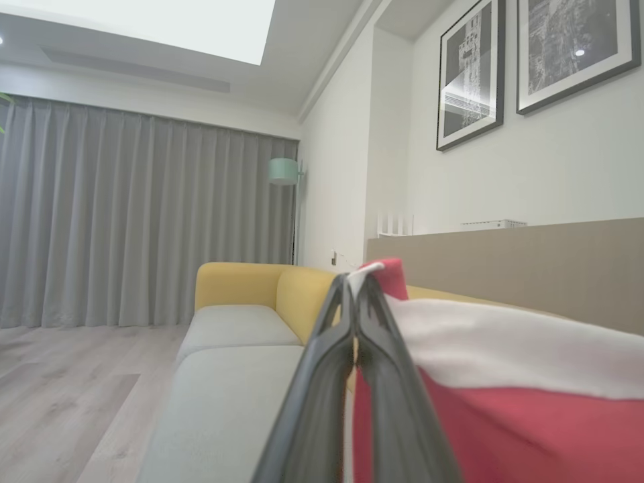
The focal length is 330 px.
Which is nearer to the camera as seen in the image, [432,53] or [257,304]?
[432,53]

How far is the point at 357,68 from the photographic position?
2251mm

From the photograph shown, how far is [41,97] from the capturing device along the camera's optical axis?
3145mm

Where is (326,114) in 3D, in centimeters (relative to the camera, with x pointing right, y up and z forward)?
(4.3, 109.7, 287.6)

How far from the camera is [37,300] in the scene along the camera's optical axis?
309.6 cm

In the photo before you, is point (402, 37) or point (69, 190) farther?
point (69, 190)

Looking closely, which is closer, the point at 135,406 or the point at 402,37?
the point at 135,406

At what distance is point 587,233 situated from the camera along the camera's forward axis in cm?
69.6

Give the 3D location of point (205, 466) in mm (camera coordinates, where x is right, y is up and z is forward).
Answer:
(-221, -428, 614)

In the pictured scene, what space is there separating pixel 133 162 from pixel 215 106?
1003 millimetres

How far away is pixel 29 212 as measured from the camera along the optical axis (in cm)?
313.4

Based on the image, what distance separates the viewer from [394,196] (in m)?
1.984

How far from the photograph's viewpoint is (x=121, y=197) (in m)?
3.344

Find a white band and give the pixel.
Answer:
(526, 353)

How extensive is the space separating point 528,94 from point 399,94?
99.4 centimetres

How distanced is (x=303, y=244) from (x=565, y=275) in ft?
8.633

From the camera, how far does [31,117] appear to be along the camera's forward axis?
3.148m

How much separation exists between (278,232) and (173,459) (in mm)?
3199
